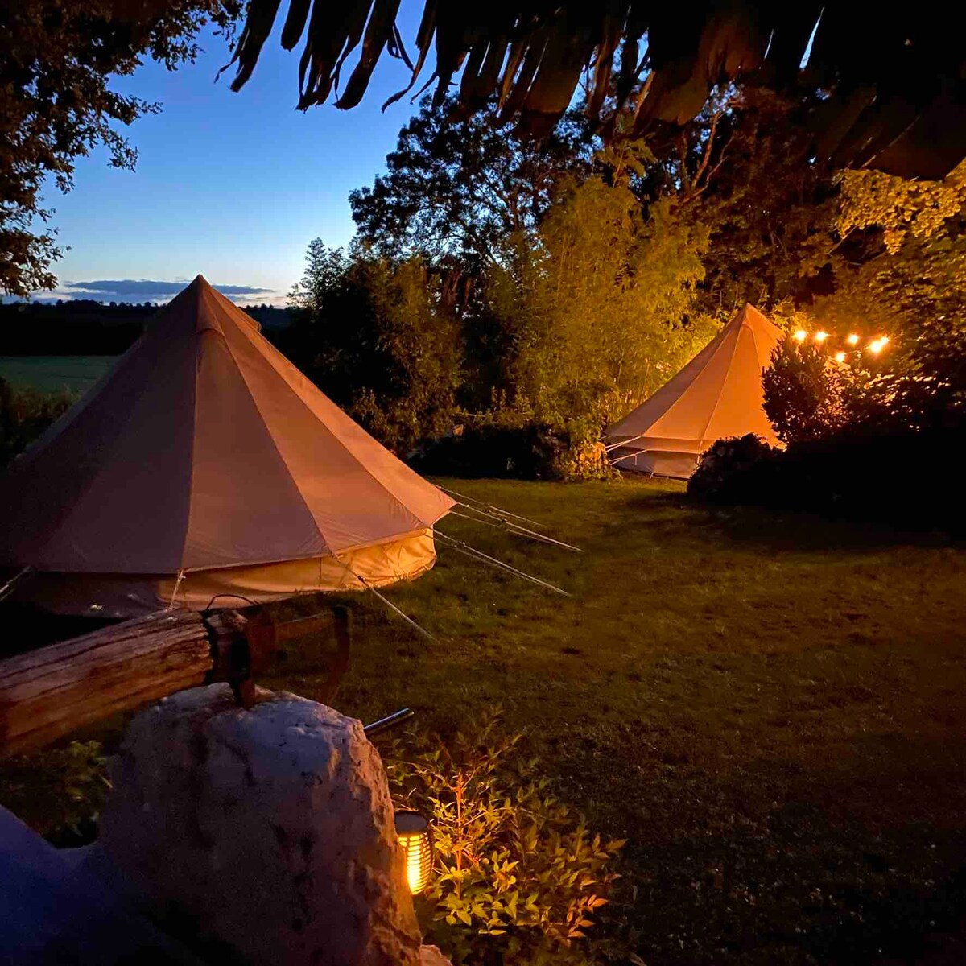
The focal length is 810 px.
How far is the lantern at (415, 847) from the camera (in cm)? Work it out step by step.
Opposite edges: (404, 810), (422, 892)
Real size ≈ 25.3 cm
Size in the image = √((422 - 404)² + (892 - 810)²) = 84 px
Distance from the camera = focal length × real size / size in the image = 810 × 25.3 / 84 = 244.0 cm
